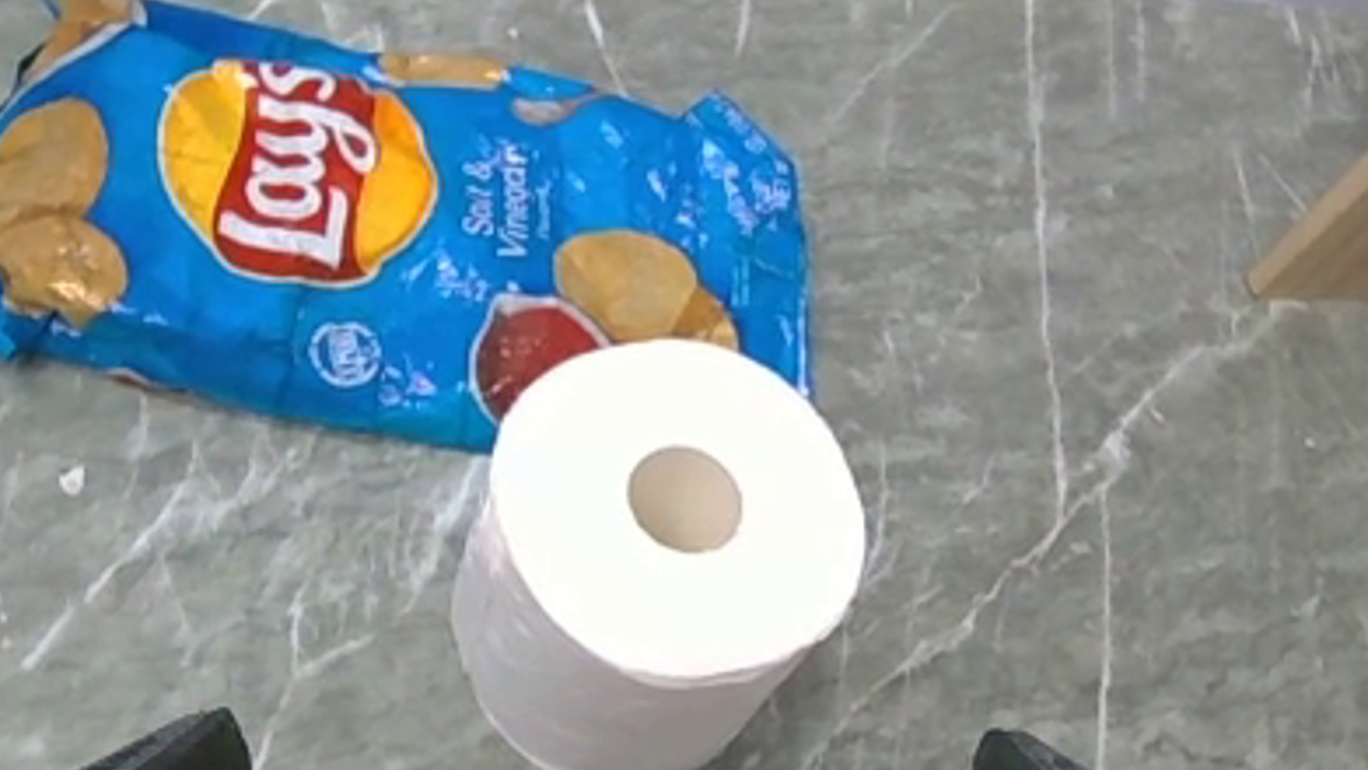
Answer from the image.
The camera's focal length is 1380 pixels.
> Is the horizontal gap from the blue chip bag near (246, 215) to the left edge bigger than half the image width?
no
> Suppose the image is mirrored so that its top and bottom trade places. Is the blue chip bag near (246, 215) then on the left or right side?
left
